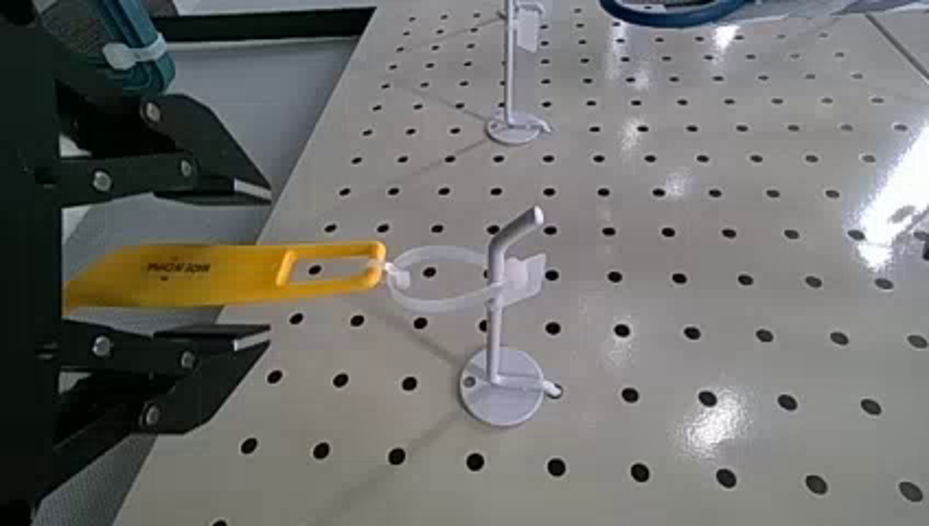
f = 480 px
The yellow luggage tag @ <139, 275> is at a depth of 13.1 centimetres.
